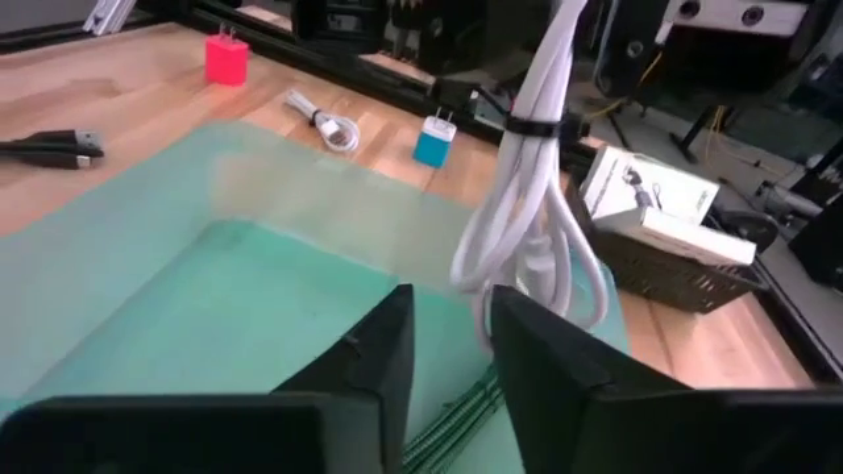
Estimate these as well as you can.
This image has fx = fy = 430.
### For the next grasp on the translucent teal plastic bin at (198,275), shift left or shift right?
left

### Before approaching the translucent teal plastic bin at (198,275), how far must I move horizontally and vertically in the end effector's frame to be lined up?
left: 5 inches, then down: 2 inches

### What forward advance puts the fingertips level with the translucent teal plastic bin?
5 inches

